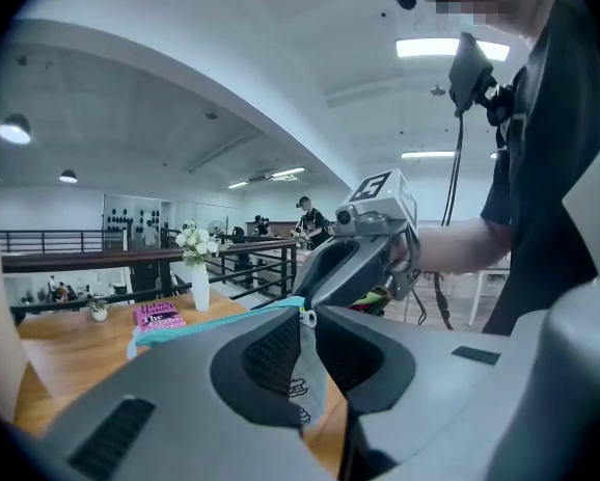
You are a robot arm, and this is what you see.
### How much farther from the camera is the spot at pixel (355, 153) than the spot at pixel (324, 108)?
(a) 1.6 metres
(b) 0.9 metres
a

### Please report the distance between the lens and the spot at pixel (309, 91).
(a) 1.8 metres
(b) 4.4 metres
(c) 2.8 metres
(d) 1.1 metres
a

### Please tell me the depth of the spot at pixel (410, 285) as seen from the camera. I need it in m. Roughly is fine.
0.2 metres

### Measure the spot at pixel (400, 251) to the spot at pixel (324, 108), straight line.
(a) 3.0 metres
(b) 6.2 metres
a

